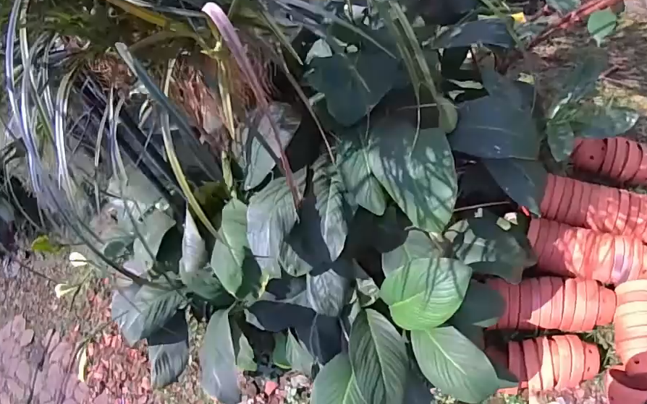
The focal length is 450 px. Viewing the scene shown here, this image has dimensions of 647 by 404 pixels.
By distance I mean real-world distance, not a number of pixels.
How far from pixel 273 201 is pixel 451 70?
75.8cm

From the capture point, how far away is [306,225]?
44.38 inches

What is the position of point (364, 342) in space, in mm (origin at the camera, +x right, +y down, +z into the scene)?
(98, 358, 1099)

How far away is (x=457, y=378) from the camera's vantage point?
1009mm

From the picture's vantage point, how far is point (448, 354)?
1.034m

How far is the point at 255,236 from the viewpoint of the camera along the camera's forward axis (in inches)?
42.08

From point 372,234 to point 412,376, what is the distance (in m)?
0.398

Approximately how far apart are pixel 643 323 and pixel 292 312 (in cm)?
102.4

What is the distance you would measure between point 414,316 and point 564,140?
638 mm

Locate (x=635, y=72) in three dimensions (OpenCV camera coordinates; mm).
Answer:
(1498, -707, 1757)

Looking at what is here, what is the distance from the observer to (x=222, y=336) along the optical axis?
0.960 m

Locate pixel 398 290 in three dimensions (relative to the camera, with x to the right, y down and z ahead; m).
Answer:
(0.179, 0.211, 1.043)

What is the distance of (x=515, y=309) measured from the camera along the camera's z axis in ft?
4.038

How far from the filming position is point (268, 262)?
3.371 ft

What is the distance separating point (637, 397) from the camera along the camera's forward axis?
96.6 centimetres

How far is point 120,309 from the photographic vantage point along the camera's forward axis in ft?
4.484
